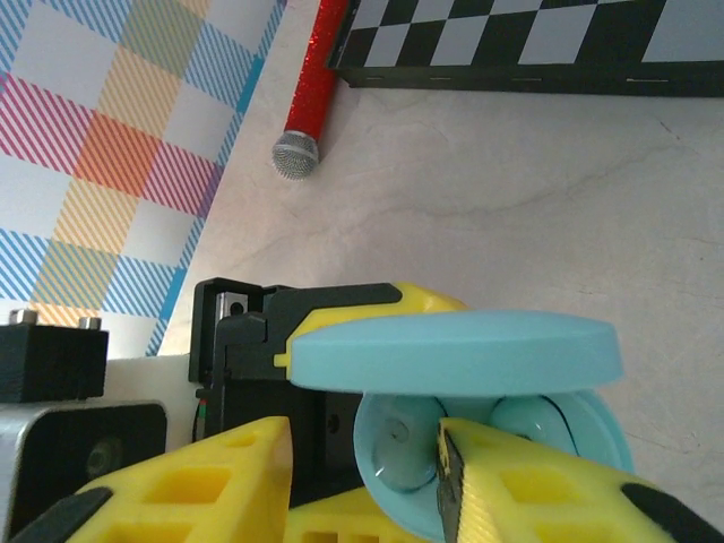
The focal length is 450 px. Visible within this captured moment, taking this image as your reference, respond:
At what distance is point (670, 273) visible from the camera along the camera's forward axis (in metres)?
0.263

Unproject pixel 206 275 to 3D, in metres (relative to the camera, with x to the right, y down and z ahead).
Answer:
(-0.206, 0.003, 0.608)

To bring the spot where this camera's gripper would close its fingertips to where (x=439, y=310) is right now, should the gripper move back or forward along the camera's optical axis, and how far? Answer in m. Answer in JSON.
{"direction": "forward", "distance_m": 0.021}

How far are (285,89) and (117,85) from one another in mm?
216

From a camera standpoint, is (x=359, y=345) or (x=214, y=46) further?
(x=214, y=46)

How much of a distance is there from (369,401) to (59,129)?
603 mm

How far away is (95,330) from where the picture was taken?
105 mm

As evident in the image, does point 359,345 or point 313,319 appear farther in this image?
point 313,319

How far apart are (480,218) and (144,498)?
0.327m

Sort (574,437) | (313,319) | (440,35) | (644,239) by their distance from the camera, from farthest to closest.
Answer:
(440,35)
(644,239)
(313,319)
(574,437)

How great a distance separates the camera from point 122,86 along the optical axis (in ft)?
1.868

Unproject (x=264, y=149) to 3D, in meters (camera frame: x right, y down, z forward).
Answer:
(-0.121, -0.161, 0.579)

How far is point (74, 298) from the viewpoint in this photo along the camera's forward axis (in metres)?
0.609

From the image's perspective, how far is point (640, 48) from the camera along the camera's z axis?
262 mm

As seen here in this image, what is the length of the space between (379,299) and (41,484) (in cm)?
8.0

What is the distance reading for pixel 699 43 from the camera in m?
0.242

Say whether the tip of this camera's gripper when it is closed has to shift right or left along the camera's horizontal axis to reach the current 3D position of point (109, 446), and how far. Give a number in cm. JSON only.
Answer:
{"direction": "left", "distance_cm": 5.4}

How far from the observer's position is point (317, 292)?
125 mm

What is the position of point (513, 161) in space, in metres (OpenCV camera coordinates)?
(0.122, -0.087, 0.345)

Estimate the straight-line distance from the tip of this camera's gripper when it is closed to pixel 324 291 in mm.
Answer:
45

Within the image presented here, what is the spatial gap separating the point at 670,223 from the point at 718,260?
3.3 centimetres

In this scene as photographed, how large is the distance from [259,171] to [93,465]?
519 mm

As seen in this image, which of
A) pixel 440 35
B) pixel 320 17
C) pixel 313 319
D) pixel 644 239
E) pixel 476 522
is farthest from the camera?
pixel 320 17

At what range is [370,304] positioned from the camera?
0.391 feet

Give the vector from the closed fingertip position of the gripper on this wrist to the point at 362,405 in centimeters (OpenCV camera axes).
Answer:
(0.0, -0.3, 1.6)

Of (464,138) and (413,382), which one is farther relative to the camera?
(464,138)

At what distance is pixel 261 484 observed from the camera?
0.068 metres
